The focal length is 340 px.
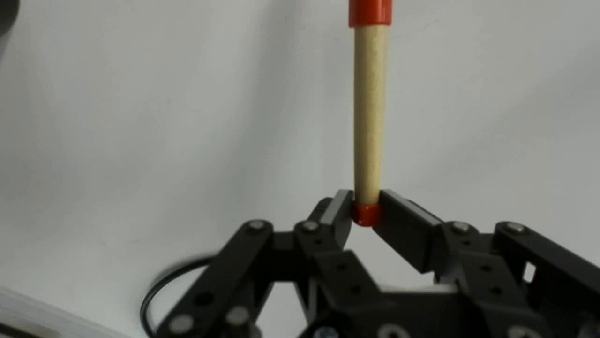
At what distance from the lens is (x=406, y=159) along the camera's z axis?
0.23m

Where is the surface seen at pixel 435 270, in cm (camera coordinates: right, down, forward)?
(4.0, 2.9, 10.0)

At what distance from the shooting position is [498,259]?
0.10 m

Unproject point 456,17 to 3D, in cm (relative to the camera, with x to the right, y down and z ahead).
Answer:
(8.2, -7.9, 18.0)

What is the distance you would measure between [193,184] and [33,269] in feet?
0.64

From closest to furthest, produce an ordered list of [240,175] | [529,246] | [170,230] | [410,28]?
[529,246]
[410,28]
[240,175]
[170,230]

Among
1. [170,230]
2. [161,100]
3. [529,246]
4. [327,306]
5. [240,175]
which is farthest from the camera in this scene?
[170,230]

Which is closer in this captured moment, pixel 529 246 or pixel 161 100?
pixel 529 246

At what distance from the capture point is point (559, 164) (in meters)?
0.23

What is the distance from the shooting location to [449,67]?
0.20 m

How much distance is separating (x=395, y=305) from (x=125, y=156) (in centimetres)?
21.8

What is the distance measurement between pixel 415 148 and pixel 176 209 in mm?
183

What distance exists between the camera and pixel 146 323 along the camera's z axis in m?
0.35

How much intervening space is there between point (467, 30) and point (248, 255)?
165 millimetres

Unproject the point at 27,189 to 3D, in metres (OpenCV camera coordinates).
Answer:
(-0.207, 0.016, 0.262)

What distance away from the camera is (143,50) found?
0.20 m

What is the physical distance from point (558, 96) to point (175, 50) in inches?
8.85

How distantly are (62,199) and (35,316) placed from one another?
168mm

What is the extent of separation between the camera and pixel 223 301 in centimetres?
8.8

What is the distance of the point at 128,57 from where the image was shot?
20.0 cm

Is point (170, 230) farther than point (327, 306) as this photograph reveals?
Yes

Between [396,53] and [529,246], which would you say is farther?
[396,53]

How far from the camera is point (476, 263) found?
9.8 centimetres
